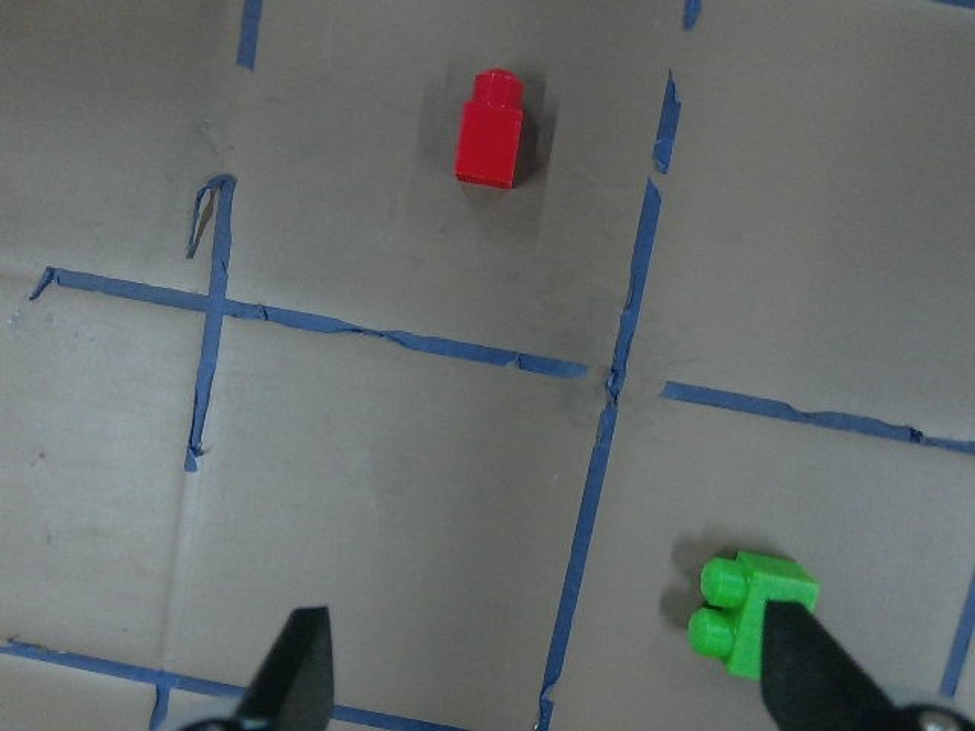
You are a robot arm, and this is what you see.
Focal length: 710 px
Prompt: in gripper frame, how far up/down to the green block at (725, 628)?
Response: down 4.7 in

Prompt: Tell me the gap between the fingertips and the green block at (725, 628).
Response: approximately 11.3 in

